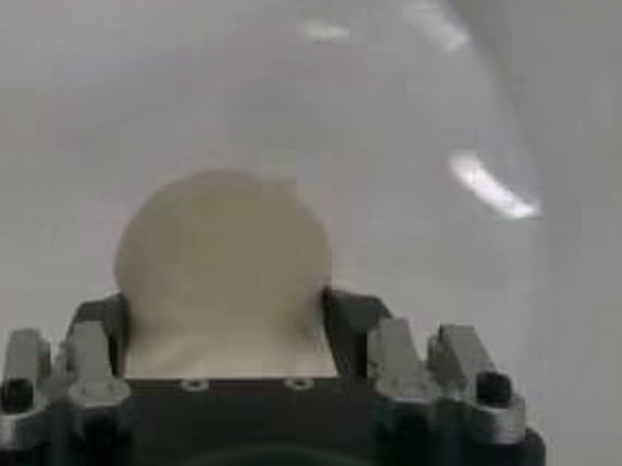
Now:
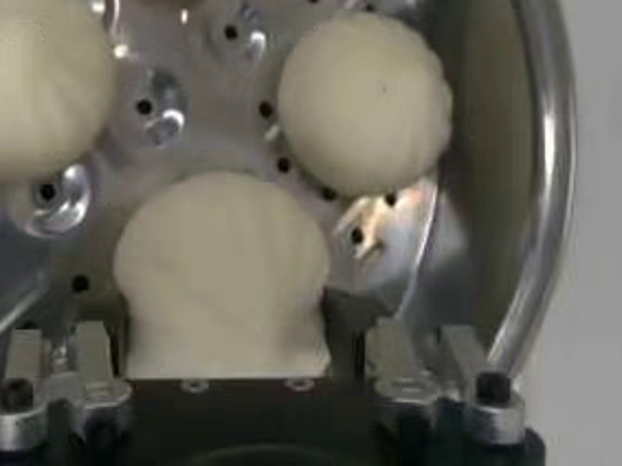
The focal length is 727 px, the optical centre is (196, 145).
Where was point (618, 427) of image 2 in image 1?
out of view
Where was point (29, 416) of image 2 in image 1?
on the gripper
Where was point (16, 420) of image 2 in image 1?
on the gripper
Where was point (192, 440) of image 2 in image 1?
on the gripper
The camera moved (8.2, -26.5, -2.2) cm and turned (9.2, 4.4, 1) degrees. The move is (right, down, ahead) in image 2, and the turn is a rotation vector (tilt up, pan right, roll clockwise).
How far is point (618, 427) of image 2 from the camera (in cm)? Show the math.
In image 1: out of view, so can't triangulate
Depth by eye: about 43.9 cm
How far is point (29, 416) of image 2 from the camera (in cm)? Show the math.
In image 1: it moves with the camera, so can't triangulate
Depth by eye: about 14.5 cm
